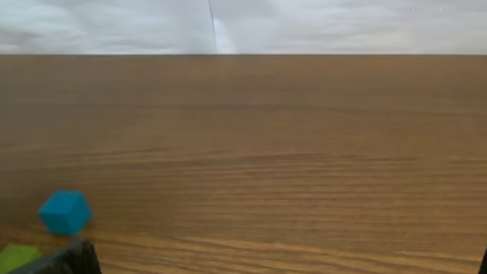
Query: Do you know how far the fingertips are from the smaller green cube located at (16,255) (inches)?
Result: Approx. 11.0 in.
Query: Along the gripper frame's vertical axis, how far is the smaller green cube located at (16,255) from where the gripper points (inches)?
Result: 5.4 in down.
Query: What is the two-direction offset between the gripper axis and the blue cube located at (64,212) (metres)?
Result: 0.191 m left / 0.137 m down.
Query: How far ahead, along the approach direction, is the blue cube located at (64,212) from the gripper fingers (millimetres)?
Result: Approx. 185 mm.
